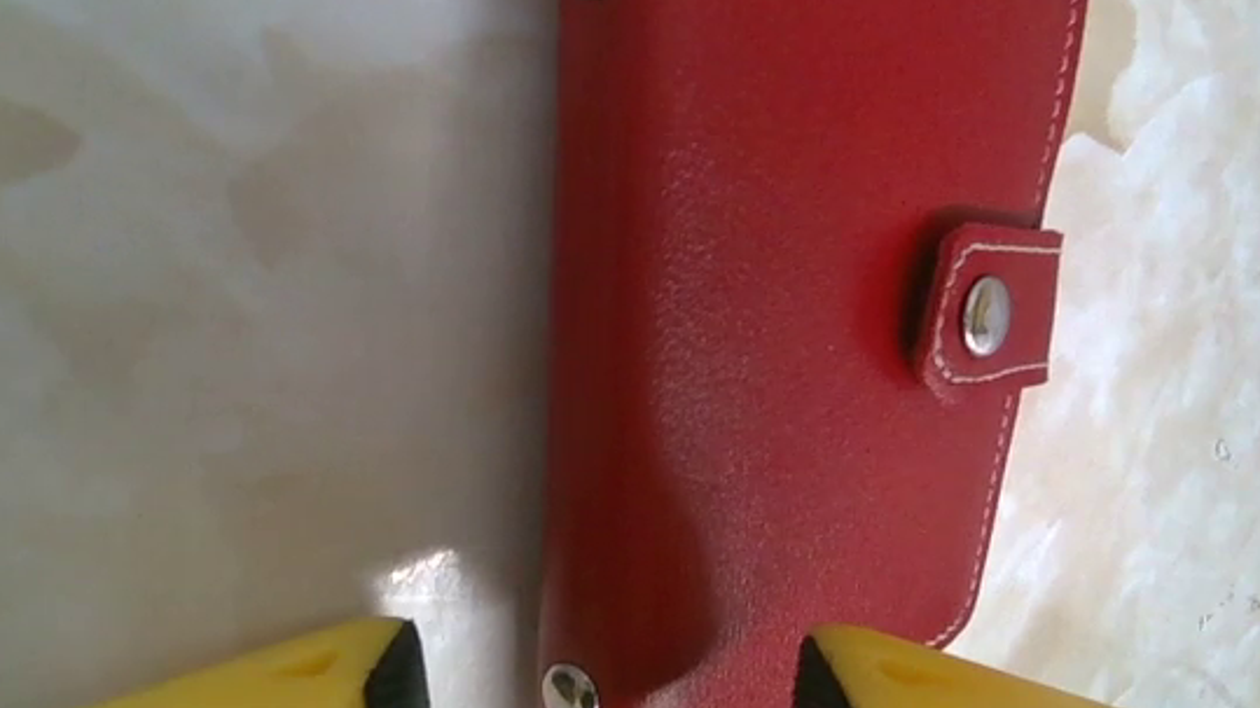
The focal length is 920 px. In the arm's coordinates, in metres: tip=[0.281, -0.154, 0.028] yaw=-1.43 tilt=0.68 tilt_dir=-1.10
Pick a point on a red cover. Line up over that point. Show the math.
Red cover: pixel (817, 87)
Spot straight below the gripper: (607, 663)
Error right in the image ~ 0.025 m
Error up in the image ~ 0.057 m
Image right, in the arm's axes = (cos(yaw), sin(yaw)) = (cos(-1.43), sin(-1.43)) = (0.140, -0.990)
Image up, in the arm's axes = (-sin(yaw), cos(yaw)) = (0.990, 0.140)
Move = error right * image right + error up * image up = 0.025 * (0.140, -0.990) + 0.057 * (0.990, 0.140) = (0.060, -0.017) m
Goal = tip + move = (0.281, -0.154) + (0.060, -0.017) = (0.341, -0.171) m
Length of the move = sqrt(0.060**2 + (-0.017)**2) = 0.062 m
Already lined up (within 0.02 m)? 0.062 >= 0.02, so no
